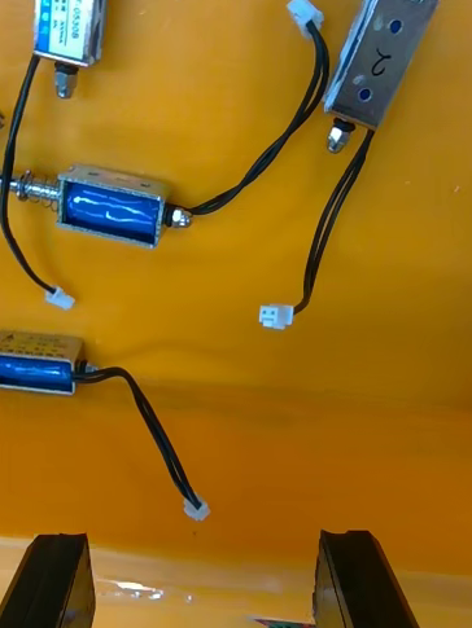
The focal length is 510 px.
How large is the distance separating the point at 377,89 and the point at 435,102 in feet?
0.08

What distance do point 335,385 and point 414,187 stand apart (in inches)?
2.96

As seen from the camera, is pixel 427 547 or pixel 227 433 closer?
pixel 427 547

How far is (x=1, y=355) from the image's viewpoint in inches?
6.60

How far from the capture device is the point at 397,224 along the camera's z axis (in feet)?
0.51

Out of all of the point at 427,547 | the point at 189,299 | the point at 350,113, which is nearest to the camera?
the point at 350,113

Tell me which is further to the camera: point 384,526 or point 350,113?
point 384,526

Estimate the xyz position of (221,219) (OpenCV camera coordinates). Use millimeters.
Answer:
(-5, -29, 155)

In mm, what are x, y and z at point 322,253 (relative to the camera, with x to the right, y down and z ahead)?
(27, -19, 160)

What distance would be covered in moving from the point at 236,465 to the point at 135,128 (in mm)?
107

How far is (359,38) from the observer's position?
118 mm

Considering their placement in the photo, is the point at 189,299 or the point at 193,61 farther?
the point at 189,299

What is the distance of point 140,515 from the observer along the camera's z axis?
144 millimetres

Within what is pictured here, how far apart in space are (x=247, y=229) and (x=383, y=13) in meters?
0.07

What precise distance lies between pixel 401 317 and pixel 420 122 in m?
0.06

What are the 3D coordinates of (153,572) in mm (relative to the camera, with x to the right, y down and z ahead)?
(-23, 72, 140)

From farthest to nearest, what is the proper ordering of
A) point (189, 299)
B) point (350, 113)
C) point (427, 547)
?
point (189, 299) → point (427, 547) → point (350, 113)

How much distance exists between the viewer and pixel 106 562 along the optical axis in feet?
0.45

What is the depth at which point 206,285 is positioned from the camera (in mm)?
167

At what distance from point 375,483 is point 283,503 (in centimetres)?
3.2

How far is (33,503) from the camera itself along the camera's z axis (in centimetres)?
14.3

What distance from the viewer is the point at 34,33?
11.5cm

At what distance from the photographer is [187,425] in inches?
6.84
